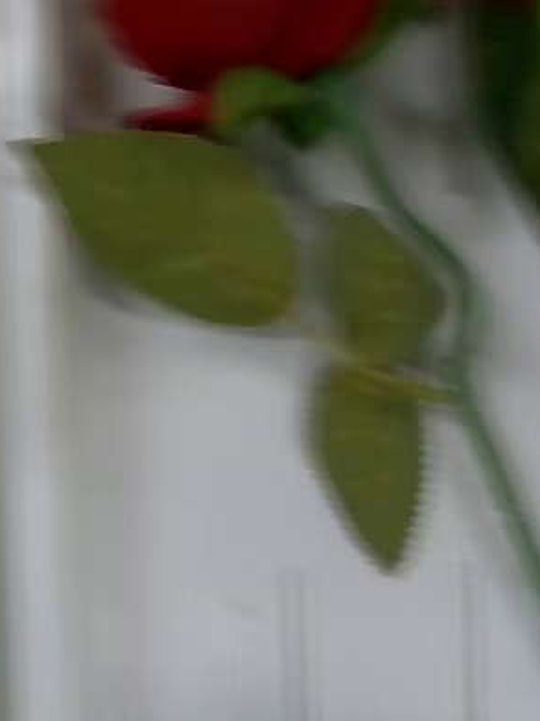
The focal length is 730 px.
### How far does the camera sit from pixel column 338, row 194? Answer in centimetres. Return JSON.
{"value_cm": 20.7}

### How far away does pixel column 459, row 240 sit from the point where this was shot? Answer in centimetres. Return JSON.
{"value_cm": 21.0}

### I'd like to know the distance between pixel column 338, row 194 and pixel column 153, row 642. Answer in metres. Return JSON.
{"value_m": 0.138}

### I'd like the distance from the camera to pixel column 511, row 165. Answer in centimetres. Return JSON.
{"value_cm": 20.8}

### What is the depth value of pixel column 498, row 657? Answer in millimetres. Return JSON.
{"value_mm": 209}

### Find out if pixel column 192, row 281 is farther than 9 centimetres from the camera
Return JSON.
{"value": true}

